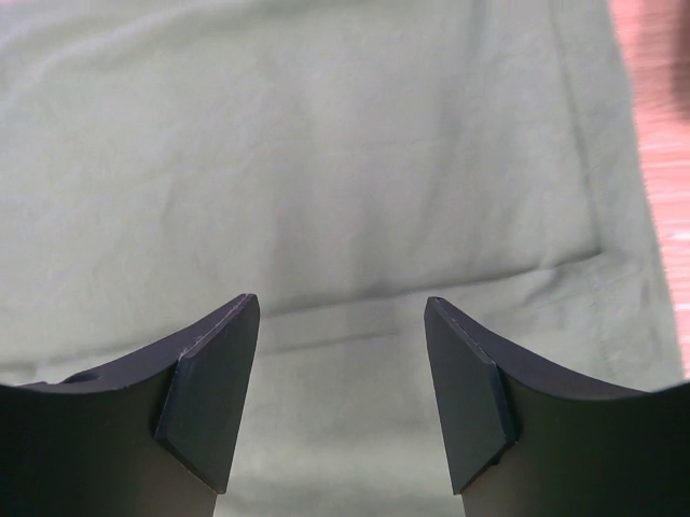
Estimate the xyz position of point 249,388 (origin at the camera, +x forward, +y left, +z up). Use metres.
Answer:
(0.220, 0.051, -0.068)

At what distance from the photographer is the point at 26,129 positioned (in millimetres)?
250

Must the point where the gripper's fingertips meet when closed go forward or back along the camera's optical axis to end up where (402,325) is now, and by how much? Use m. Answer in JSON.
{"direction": "forward", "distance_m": 0.064}

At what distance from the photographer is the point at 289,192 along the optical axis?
0.227 metres

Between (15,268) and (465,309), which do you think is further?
(15,268)

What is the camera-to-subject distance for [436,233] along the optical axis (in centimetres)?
21.6

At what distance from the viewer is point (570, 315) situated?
205 mm

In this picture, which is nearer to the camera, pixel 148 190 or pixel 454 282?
pixel 454 282

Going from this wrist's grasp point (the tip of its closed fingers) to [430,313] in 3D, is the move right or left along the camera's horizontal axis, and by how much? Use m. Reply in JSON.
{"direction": "right", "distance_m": 0.031}

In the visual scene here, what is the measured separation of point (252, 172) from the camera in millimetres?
231

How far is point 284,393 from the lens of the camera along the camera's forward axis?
0.713ft

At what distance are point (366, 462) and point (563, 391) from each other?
0.164 metres

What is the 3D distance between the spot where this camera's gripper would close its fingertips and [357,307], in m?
0.069

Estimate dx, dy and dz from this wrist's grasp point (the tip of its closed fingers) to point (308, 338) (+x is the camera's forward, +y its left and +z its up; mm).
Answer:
(69, 17, -24)

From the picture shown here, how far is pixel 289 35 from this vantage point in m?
0.236

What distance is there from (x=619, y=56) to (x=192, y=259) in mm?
247

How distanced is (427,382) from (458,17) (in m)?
0.193

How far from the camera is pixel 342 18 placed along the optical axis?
23.3cm

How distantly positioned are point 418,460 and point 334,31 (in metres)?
0.231

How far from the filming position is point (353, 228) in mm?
221

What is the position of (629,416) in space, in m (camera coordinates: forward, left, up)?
(0.046, -0.031, -0.017)

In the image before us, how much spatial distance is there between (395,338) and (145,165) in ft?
0.557

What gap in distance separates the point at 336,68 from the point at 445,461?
212 millimetres

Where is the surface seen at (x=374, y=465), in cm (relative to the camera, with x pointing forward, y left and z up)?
(20.9, -1.4, -10.3)

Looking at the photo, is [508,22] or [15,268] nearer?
[508,22]
